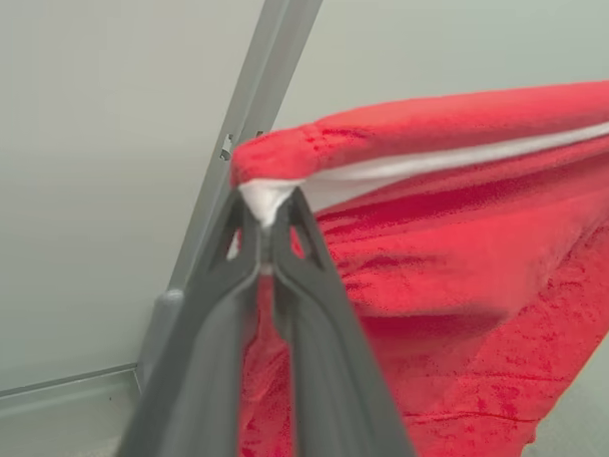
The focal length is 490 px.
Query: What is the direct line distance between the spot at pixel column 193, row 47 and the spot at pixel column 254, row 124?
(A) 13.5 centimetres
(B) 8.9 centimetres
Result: (A) 13.5 centimetres
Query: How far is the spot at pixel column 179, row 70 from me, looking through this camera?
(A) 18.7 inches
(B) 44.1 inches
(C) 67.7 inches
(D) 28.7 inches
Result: (A) 18.7 inches
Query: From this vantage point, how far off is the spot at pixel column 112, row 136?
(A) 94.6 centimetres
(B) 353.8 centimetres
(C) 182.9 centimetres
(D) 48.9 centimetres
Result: (D) 48.9 centimetres
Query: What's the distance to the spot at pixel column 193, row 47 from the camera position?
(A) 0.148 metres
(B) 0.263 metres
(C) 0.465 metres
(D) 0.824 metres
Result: (C) 0.465 metres
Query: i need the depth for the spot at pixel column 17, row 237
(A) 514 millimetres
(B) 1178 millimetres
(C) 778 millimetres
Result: (A) 514 millimetres
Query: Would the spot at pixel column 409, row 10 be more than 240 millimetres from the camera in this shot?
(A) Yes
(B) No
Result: (A) Yes
